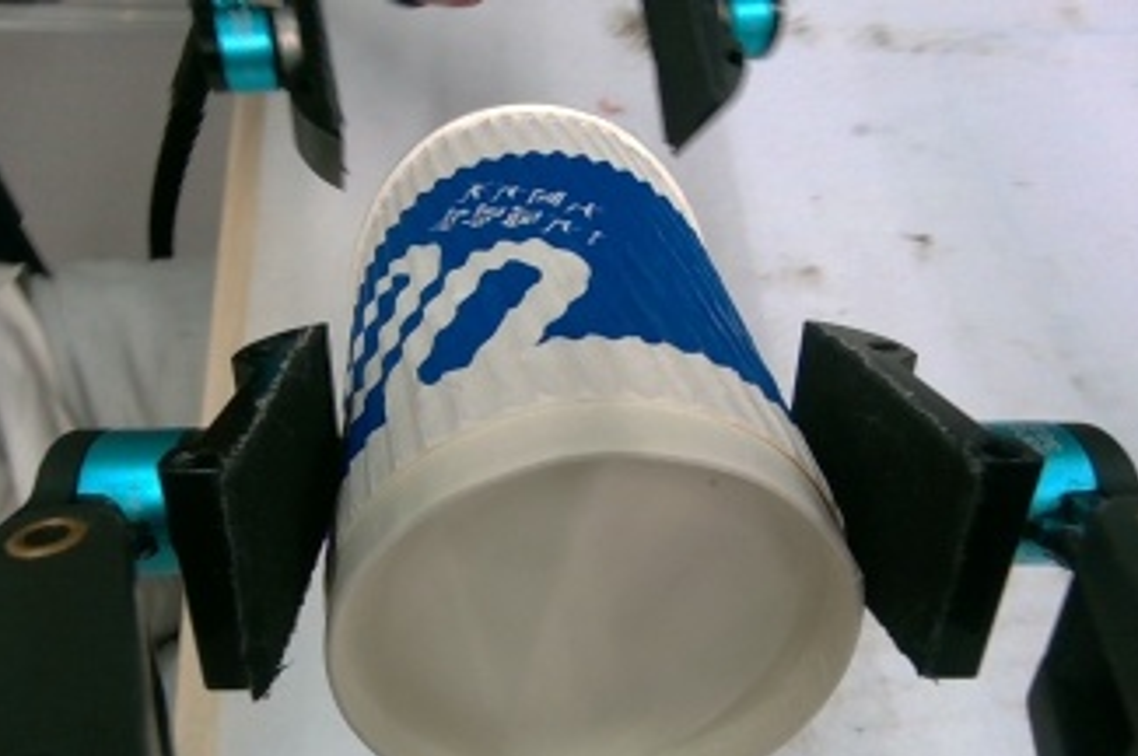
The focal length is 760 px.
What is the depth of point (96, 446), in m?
0.08
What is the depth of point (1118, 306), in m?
0.28
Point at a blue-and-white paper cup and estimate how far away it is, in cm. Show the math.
Pixel: (593, 586)
Opposite edges: (349, 444), (820, 484)
Size in the image = sqrt((820 - 349)^2 + (484 - 444)^2) = 473 px
Real size ≈ 4.8 cm
Depth = focal length * real size / size in the image = 760 * 4.8 / 473 = 7.7 cm
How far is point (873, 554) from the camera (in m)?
0.08
